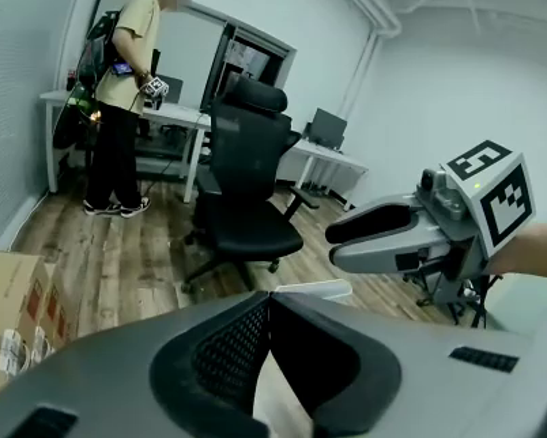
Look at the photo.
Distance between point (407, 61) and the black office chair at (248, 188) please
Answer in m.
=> That's roughly 3.15 m.
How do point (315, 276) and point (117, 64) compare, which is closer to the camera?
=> That's point (117, 64).
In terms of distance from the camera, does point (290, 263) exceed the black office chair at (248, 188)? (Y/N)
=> Y
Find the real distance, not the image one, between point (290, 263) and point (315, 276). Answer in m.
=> That's roughly 0.23 m.
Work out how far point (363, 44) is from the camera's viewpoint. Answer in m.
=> Looks like 2.36 m.
